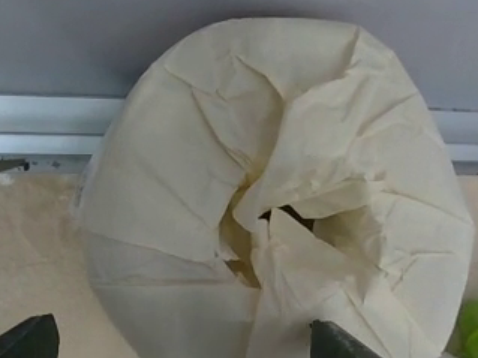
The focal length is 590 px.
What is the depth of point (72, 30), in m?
0.201
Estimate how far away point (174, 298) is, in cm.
15.4
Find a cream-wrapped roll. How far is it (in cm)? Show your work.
Location: (261, 117)
Edge pixels: (105, 307), (438, 133)
Apparent span = √((438 − 105)² + (307 − 133)²) = 376 px
Actual span ≈ 10.5 cm
Depth = focal length × actual span / apparent span = 590 × 10.5 / 376 = 16.5 cm
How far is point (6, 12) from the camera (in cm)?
18.6
